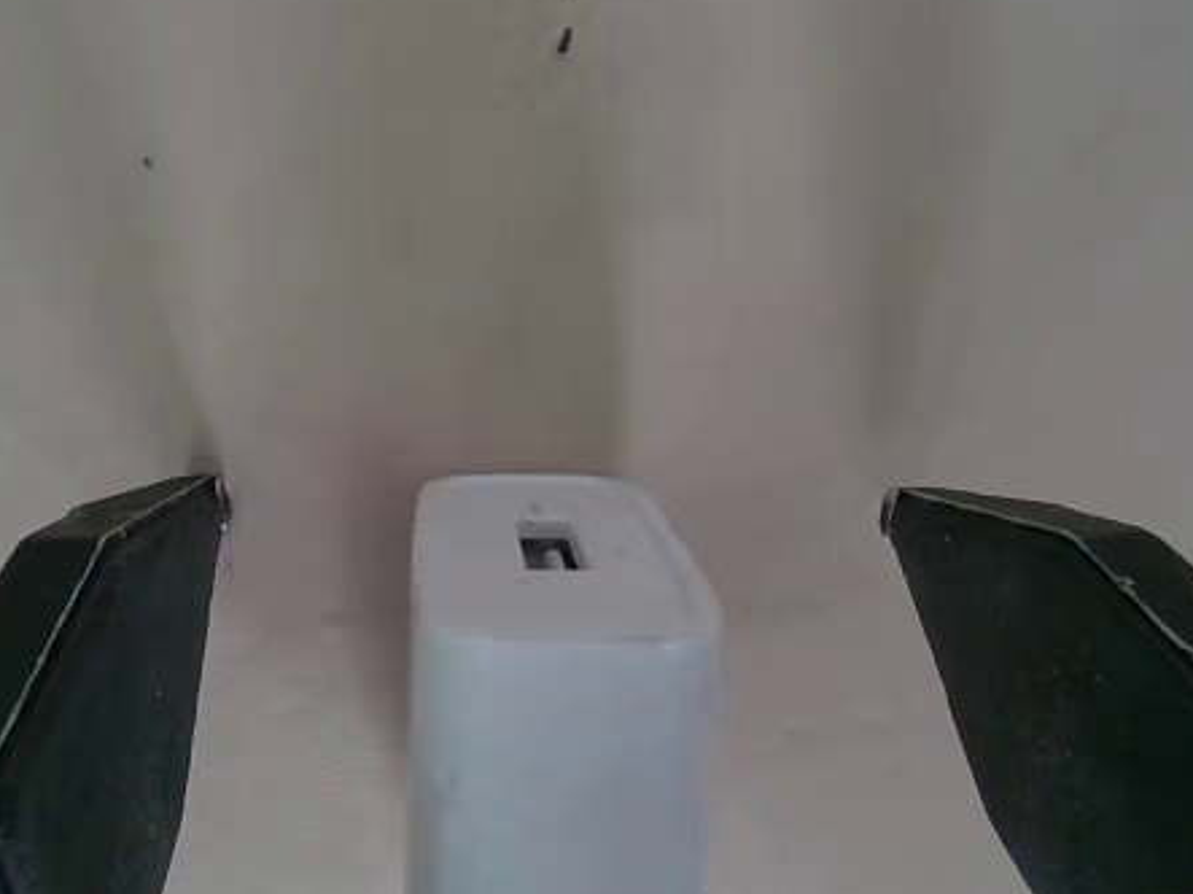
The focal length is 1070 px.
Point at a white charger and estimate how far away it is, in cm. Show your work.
Position in the image: (561, 615)
Opposite edges: (410, 750), (703, 754)
Size in the image = √((703 − 410)² + (754 − 750)²) = 293 px
Real size ≈ 2.2 cm
Distance = focal length × real size ÷ size in the image = 1070 × 2.2 ÷ 293 = 8.0 cm
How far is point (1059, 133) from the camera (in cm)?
10.5
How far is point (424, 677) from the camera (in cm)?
8.0
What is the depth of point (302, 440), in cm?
10.5
